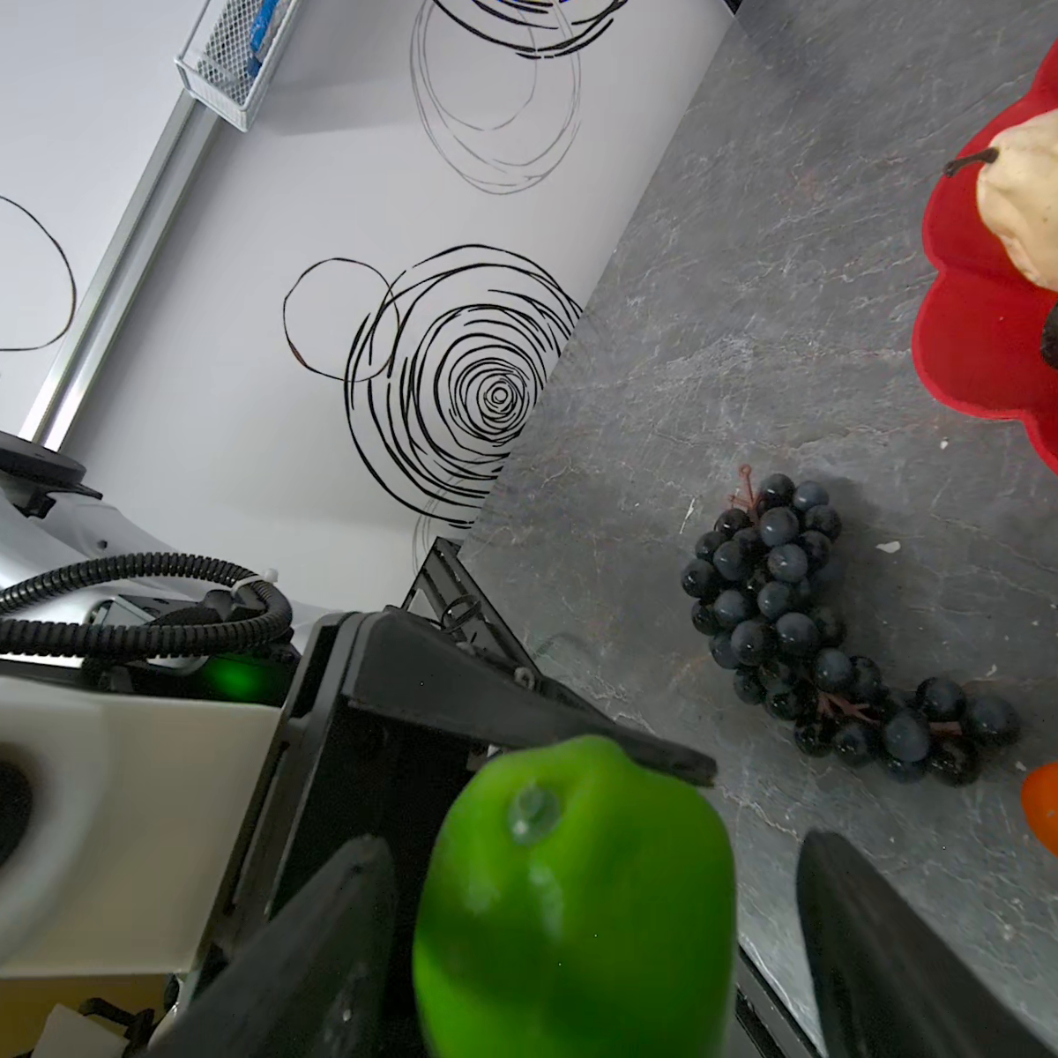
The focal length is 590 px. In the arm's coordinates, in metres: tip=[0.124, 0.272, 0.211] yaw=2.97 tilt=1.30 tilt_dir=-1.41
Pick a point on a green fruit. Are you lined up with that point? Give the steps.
Green fruit: pixel (569, 897)
Where the gripper would land, going straight down: (1046, 947)
Error right in the image ≈ 0.012 m, ignoring height (the point only appears left of the landing spot because of the viewpoint)
Error up in the image ≈ -0.007 m, ignoring height (the point only appears above the landing spot because of the viewpoint)
Image right, in the arm's axes = (cos(yaw), sin(yaw)) = (cos(2.97), sin(2.97)) = (-0.985, 0.171)
Image up, in the arm's axes = (-sin(yaw), cos(yaw)) = (-0.171, -0.985)
Move = error right · image right + error up · image up = 0.012 · (-0.985, 0.171) + (-0.007) · (-0.171, -0.985) = (-0.011, 0.009) m
Target = tip + move = (0.124, 0.272) + (-0.011, 0.009) = (0.113, 0.281) m
Distance to move = √((-0.011)² + 0.009²) = 0.014 m
Lined up (within 0.02 m)? 0.014 < 0.02, so yes
